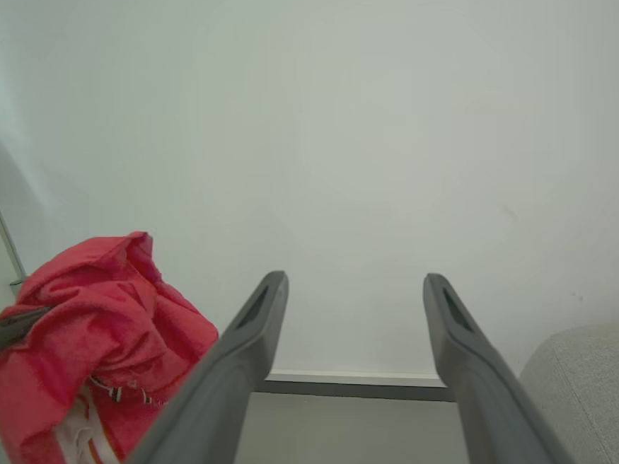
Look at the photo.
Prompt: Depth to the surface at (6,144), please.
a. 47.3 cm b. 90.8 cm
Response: b

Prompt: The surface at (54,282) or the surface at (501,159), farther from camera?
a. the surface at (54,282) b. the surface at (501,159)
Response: b

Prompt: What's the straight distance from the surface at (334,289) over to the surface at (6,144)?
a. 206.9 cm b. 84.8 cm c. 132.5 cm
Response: b

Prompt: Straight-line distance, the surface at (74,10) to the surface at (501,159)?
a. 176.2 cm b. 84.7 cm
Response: b

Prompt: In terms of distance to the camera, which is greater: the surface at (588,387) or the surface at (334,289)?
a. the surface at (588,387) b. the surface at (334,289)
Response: b

